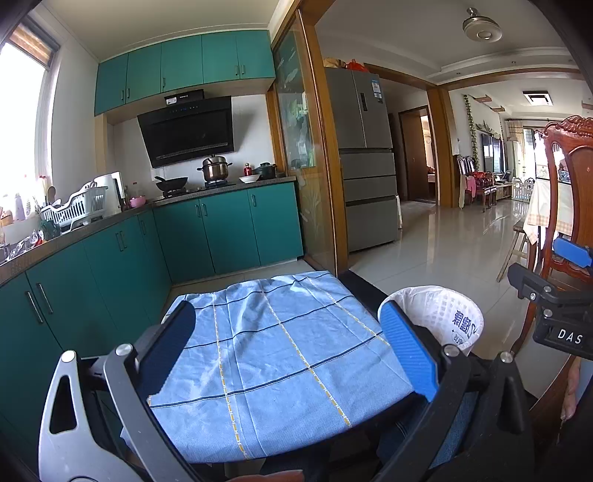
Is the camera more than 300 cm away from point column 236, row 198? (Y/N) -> N
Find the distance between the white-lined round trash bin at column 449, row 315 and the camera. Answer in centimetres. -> 50.5 cm
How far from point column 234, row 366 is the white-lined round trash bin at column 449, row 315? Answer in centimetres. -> 57.9 cm
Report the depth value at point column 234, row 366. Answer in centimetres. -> 38.4 cm
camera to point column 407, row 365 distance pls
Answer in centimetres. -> 8.4 cm
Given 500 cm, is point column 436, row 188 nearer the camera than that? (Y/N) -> Y
